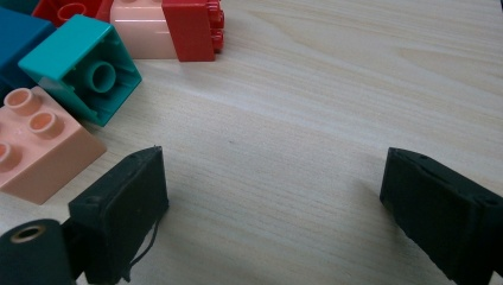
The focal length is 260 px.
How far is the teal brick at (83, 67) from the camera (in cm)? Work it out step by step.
Physical size ≈ 3.7 cm
Endpoints: (57, 99), (116, 29)
Apparent size = √((116 - 57)² + (99 - 29)²) = 92 px
Distance = focal length × physical size / apparent size = 260 × 3.7 / 92 = 10.5 cm
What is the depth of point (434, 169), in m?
0.07
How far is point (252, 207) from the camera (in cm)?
10.0
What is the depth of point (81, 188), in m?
0.10
